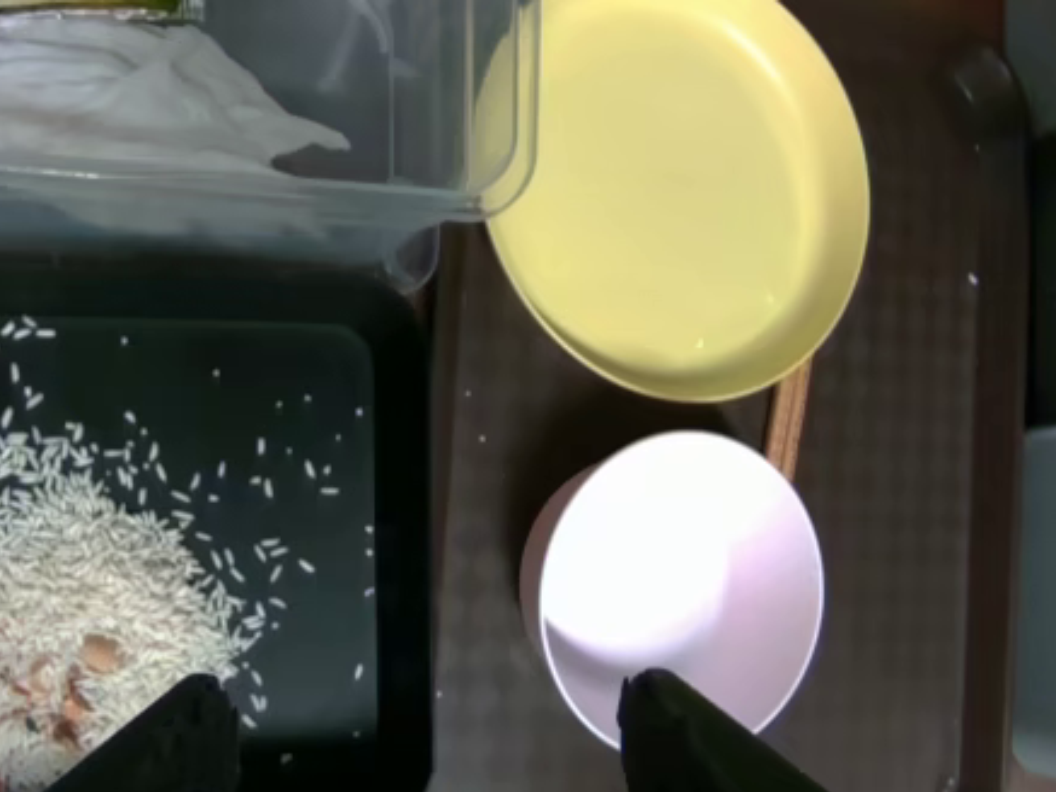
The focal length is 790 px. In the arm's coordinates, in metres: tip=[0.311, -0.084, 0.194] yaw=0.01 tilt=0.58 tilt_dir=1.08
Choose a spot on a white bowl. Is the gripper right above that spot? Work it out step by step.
White bowl: pixel (672, 554)
Going straight down, the gripper lands at: (249, 552)
Gap right in the image: about 0.175 m
Gap up in the image: about -0.004 m
Image right, in the arm's axes = (cos(yaw), sin(yaw)) = (cos(0.01), sin(0.01)) = (1.000, 0.010)
Image up, in the arm's axes = (-sin(yaw), cos(yaw)) = (-0.010, 1.000)
Move = gap right * image right + gap up * image up = 0.175 * (1.000, 0.010) + (-0.004) * (-0.010, 1.000) = (0.175, -0.002) m
New position = tip + move = (0.311, -0.084) + (0.175, -0.002) = (0.486, -0.086) m
Distance to move = sqrt(0.175^2 + (-0.002)^2) = 0.175 m
Lined up (within 0.02 m)? 0.175 >= 0.02, so no
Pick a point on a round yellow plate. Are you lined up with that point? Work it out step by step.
Round yellow plate: pixel (685, 228)
Going straight down, the gripper lands at: (249, 552)
Gap right in the image: about 0.182 m
Gap up in the image: about 0.137 m
Image right, in the arm's axes = (cos(yaw), sin(yaw)) = (cos(0.01), sin(0.01)) = (1.000, 0.010)
Image up, in the arm's axes = (-sin(yaw), cos(yaw)) = (-0.010, 1.000)
Move = gap right * image right + gap up * image up = 0.182 * (1.000, 0.010) + 0.137 * (-0.010, 1.000) = (0.181, 0.139) m
New position = tip + move = (0.311, -0.084) + (0.181, 0.139) = (0.492, 0.055) m
Distance to move = sqrt(0.181^2 + 0.139^2) = 0.228 m
Lined up (within 0.02 m)? 0.228 >= 0.02, so no
